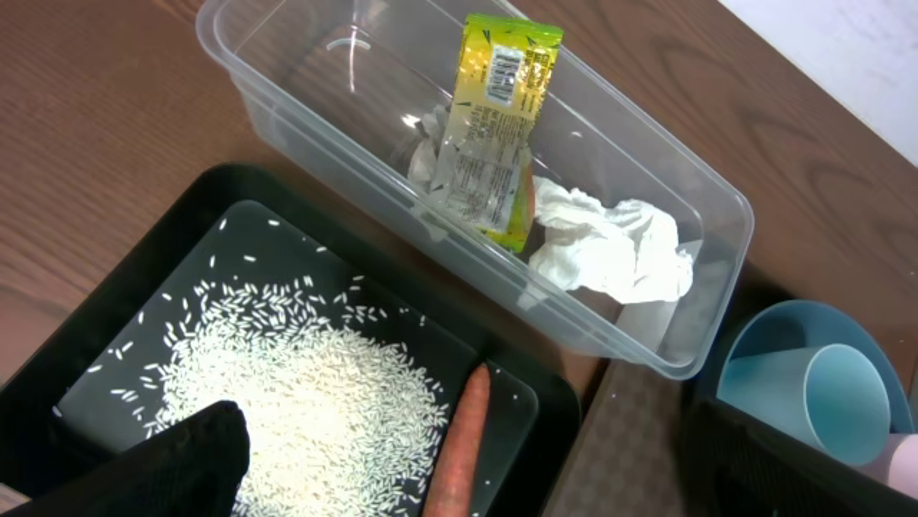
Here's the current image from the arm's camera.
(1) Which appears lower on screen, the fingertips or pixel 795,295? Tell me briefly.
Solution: The fingertips are lower in the picture.
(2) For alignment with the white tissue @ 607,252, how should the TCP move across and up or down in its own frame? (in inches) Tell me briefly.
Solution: You'd move 3.7 in to the right and 2.3 in down.
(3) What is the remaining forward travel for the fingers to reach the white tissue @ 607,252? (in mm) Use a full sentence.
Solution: Depth-wise, along the approach, the white tissue @ 607,252 lies in front of the fingers by 205 mm.
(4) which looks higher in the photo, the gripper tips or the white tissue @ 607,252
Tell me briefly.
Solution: The white tissue @ 607,252 is higher in the photo.
